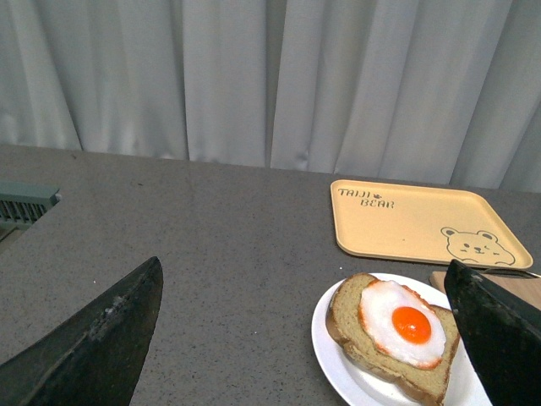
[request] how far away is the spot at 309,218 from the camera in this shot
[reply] That's 60.9 cm.
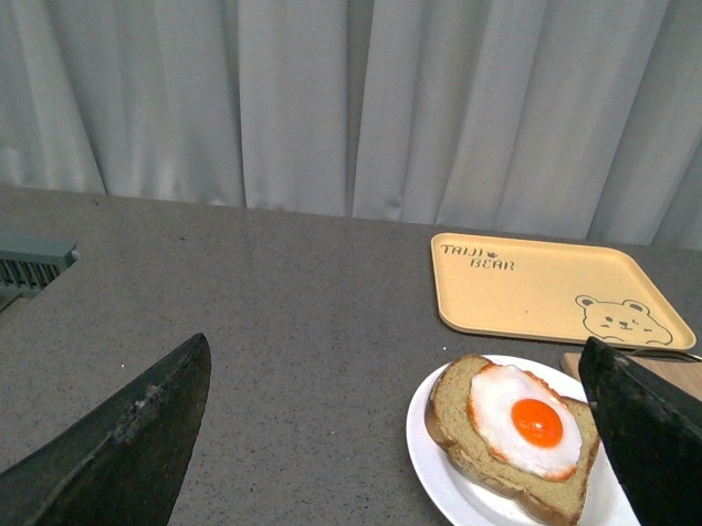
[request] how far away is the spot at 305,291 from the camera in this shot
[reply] That's 58.2 cm.
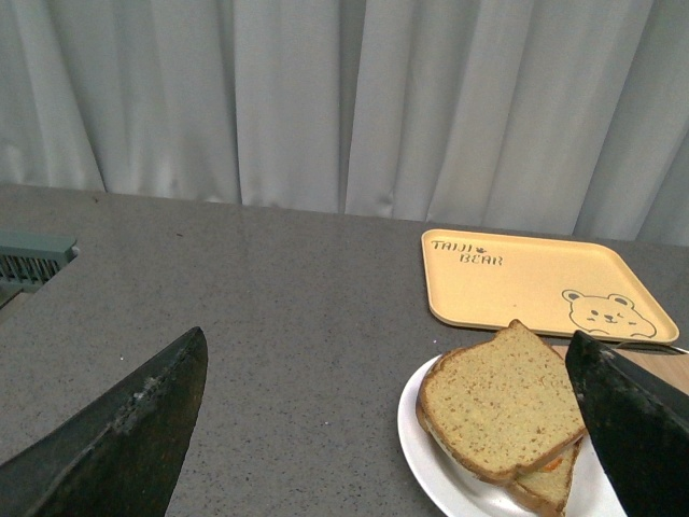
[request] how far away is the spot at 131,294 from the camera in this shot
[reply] That's 54.8 cm.
